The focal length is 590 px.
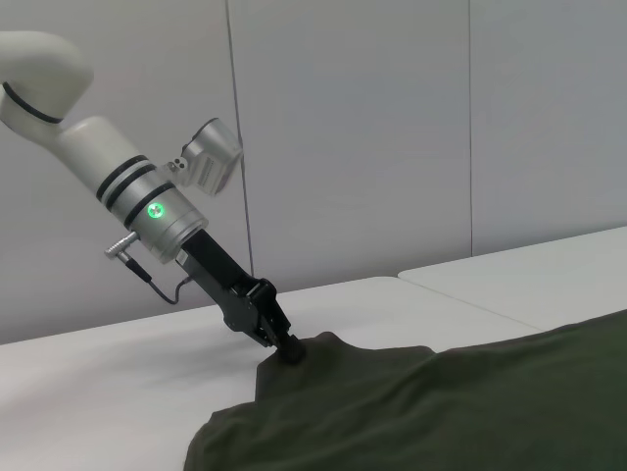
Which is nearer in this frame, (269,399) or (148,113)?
(269,399)

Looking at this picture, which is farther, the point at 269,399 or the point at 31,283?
the point at 31,283

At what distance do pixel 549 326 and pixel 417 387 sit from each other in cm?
23.1

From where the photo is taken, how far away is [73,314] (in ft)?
2.634

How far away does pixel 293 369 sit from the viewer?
1.860ft

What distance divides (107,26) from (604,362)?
27.03 inches

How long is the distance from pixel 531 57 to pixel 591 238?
337 mm

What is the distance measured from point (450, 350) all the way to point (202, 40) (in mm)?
528

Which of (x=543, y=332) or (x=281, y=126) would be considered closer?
(x=543, y=332)

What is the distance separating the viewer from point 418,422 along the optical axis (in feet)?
1.466

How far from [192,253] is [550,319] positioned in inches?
16.01

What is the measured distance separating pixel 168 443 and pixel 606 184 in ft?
3.179

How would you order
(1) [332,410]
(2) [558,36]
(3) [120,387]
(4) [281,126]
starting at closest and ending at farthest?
(1) [332,410]
(3) [120,387]
(4) [281,126]
(2) [558,36]

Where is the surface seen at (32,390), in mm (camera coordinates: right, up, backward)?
(-277, -148, -579)

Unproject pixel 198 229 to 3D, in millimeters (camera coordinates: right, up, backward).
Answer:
(-113, 7, -554)

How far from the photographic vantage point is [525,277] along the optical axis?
0.855 metres

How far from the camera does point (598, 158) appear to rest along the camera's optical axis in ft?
3.643

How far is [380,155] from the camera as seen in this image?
94.3 centimetres

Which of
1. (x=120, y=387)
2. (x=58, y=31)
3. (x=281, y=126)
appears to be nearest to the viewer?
(x=120, y=387)

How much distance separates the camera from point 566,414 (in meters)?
0.449

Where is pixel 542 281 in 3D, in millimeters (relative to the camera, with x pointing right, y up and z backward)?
(310, -61, -832)

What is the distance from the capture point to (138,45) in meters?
0.780

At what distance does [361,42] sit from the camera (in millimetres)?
896
